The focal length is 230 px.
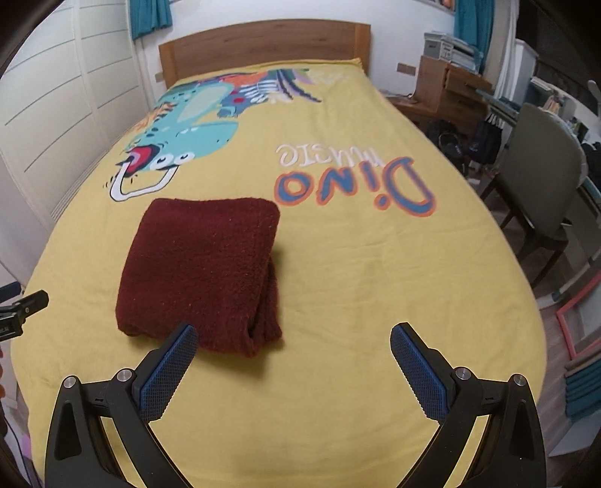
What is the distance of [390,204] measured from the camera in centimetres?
42.6

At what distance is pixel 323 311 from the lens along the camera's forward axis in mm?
310

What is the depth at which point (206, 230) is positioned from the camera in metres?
0.319

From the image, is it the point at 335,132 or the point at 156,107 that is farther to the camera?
the point at 156,107

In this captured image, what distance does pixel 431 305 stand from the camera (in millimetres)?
301

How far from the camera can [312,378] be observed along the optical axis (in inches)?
10.14

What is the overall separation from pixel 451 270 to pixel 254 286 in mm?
324

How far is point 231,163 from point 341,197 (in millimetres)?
294

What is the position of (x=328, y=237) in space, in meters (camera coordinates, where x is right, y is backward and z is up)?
(0.053, -0.383, 0.033)

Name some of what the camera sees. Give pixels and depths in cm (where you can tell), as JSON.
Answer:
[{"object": "cluttered wooden desk", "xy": [446, 89], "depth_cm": 102.3}, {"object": "grey chair", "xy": [533, 169]}]

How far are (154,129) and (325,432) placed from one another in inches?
46.08

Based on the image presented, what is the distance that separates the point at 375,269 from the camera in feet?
1.124

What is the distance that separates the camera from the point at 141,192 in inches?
19.33

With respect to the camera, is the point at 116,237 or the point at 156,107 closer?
the point at 116,237

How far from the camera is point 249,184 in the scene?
1.553 feet

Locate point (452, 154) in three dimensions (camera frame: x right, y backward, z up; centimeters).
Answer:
(108.9, -122.9, 71.1)

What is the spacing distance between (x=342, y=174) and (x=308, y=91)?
80.1cm

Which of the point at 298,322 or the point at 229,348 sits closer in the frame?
the point at 229,348
